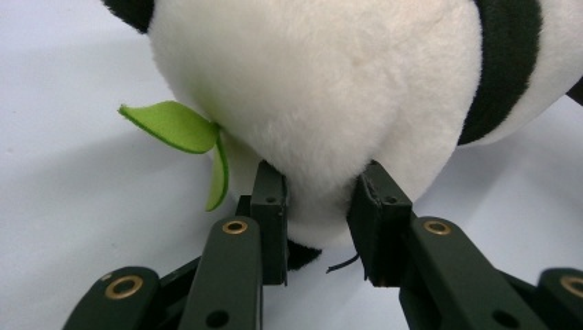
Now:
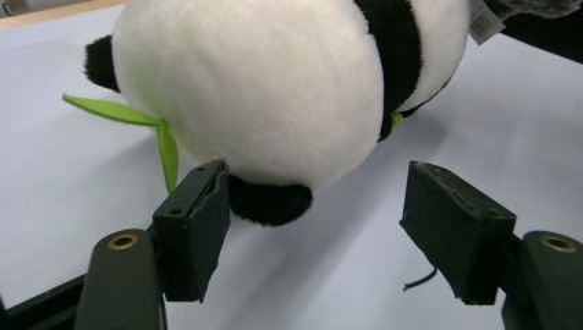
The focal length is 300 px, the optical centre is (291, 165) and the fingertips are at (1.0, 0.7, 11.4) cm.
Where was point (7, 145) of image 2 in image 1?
out of view
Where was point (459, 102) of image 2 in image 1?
[530, 140]
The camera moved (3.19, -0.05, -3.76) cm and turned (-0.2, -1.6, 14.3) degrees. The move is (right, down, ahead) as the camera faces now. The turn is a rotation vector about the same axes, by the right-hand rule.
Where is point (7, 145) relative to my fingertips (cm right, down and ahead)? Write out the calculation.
In image 1: out of view, so can't triangulate
Depth by eye ≈ 18.2 cm
Right of the camera ≈ -17.4 cm
Down from the camera ≈ -1.2 cm
From the fingertips = (right, down, depth) - fingertips = (-17.4, -1.2, 18.2) - (1.0, 0.7, 11.4) = (-18.4, -1.9, 6.8) cm
Would closing now pinch that exact spot? no
